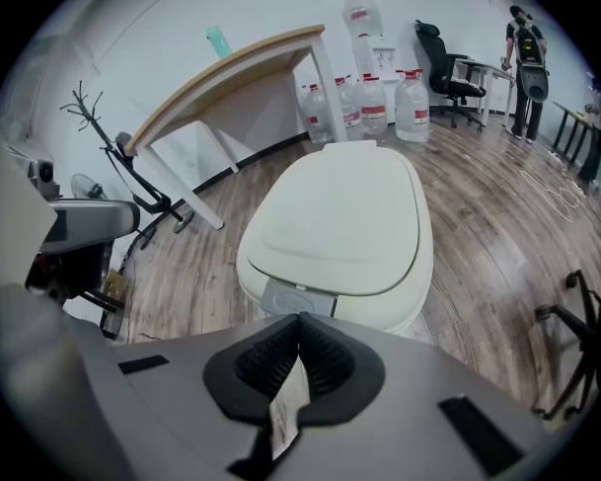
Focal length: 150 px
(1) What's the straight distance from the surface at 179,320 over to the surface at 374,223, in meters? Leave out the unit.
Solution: 1.119
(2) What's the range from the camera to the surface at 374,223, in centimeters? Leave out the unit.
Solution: 14.5
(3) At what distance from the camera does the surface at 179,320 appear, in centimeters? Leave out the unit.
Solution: 70.9
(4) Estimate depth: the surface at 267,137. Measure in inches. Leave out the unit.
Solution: 60.2
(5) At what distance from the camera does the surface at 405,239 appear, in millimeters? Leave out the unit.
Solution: 125
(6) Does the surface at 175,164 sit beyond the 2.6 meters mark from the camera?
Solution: no
